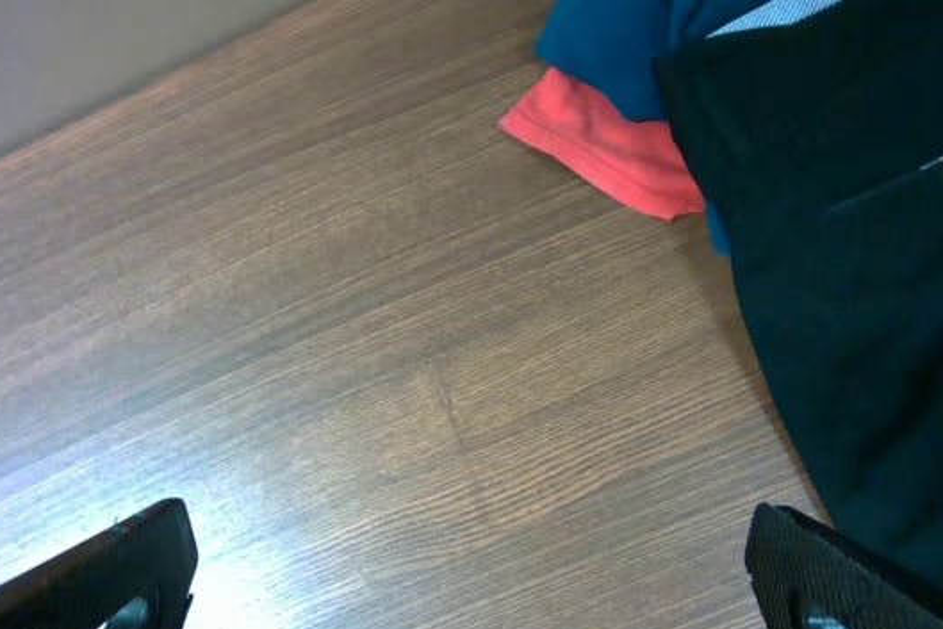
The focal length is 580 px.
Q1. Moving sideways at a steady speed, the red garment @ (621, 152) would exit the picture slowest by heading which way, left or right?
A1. left

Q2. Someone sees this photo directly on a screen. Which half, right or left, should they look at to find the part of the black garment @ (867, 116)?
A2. right

